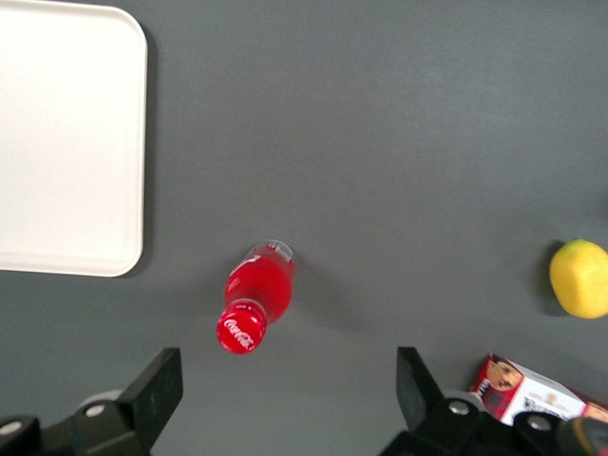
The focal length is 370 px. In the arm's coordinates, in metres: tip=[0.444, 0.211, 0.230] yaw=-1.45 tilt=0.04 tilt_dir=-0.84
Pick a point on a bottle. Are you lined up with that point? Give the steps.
Bottle: at (255, 299)
Going straight down, the gripper lands at: (292, 267)
Gap right in the picture: about -0.024 m
Gap up in the picture: about -0.003 m
Picture right, in the arm's axes = (cos(yaw), sin(yaw)) = (cos(-1.45), sin(-1.45)) = (0.121, -0.993)
Picture up, in the arm's axes = (-sin(yaw), cos(yaw)) = (0.993, 0.121)
Move = gap right * picture right + gap up * picture up = -0.024 * (0.121, -0.993) + (-0.003) * (0.993, 0.121) = (-0.006, 0.023) m
New position = tip + move = (0.444, 0.211) + (-0.006, 0.023) = (0.438, 0.234) m
Length of the move = sqrt((-0.006)^2 + 0.023^2) = 0.024 m
Lined up (within 0.02 m)? 0.024 >= 0.02, so no
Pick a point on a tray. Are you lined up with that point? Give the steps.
Tray: at (66, 142)
Going straight down, the gripper lands at: (292, 267)
Gap right in the picture: about -0.231 m
Gap up in the picture: about 0.124 m
Picture right, in the arm's axes = (cos(yaw), sin(yaw)) = (cos(-1.45), sin(-1.45)) = (0.121, -0.993)
Picture up, in the arm's axes = (-sin(yaw), cos(yaw)) = (0.993, 0.121)
Move = gap right * picture right + gap up * picture up = -0.231 * (0.121, -0.993) + 0.124 * (0.993, 0.121) = (0.095, 0.244) m
New position = tip + move = (0.444, 0.211) + (0.095, 0.244) = (0.539, 0.455) m
Length of the move = sqrt(0.095^2 + 0.244^2) = 0.262 m
Lined up (within 0.02 m)? 0.262 >= 0.02, so no
